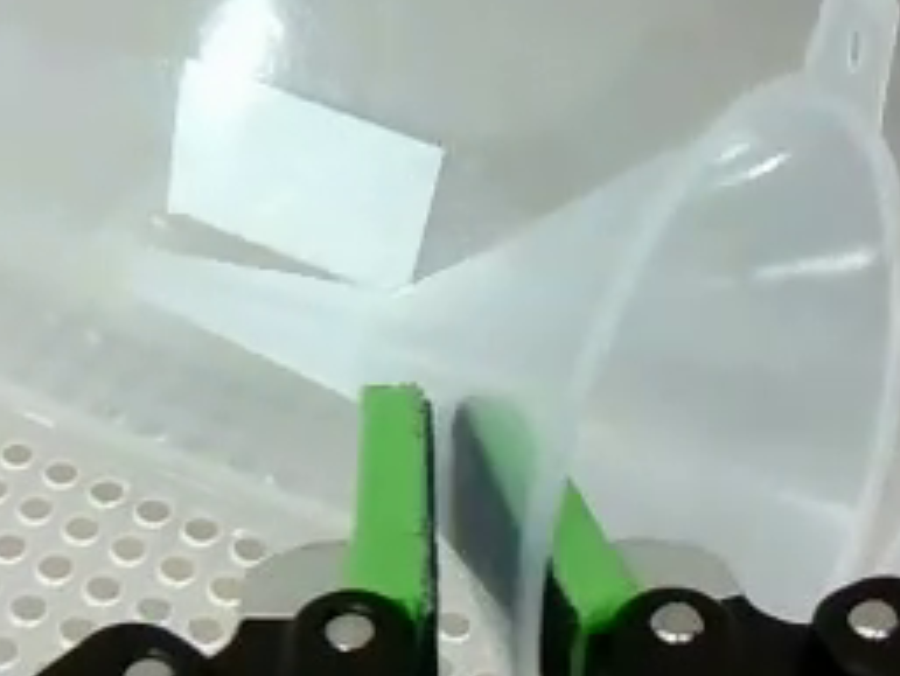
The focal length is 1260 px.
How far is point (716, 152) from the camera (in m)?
0.201
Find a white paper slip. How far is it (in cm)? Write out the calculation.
Position in the image: (302, 173)
Opposite edges: (176, 129), (424, 226)
Span in pixels = √((424 - 176)² + (226 - 129)²) = 266 px
Real span ≈ 5.1 cm
Depth = focal length · real span / span in pixels = 1260 · 5.1 / 266 = 24.2 cm
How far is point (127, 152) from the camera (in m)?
0.244
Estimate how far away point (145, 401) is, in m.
0.280
